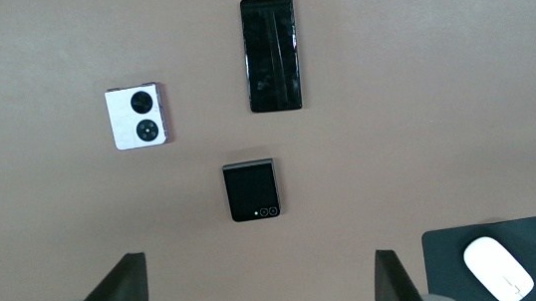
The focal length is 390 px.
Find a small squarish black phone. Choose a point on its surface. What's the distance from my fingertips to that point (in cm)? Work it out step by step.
Where the fingertips would meet: at (262, 259), depth ≈ 16.4 cm
Small squarish black phone: at (249, 180), depth ≈ 54.5 cm
Forward = object depth - fingertip depth = 54.5 - 16.4 = 38.1 cm
Right of the fingertips ≈ -4.3 cm
Down from the fingertips ≈ 3.3 cm
Total distance = √(forward² + right² + down²) = √(38.1² + (-4.3)² + 3.3²) = 38.5 cm
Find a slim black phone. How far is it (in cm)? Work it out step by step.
Location: (267, 16)
Opposite edges: (245, 56), (296, 51)
Size in the image = √((296 - 245)² + (56 - 51)²) = 51 px
True size ≈ 7.1 cm
Distance from the camera = focal length × true size / size in the image = 390 × 7.1 / 51 = 54.3 cm
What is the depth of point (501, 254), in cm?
53.5
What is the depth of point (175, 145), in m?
0.556
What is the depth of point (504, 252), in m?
0.535
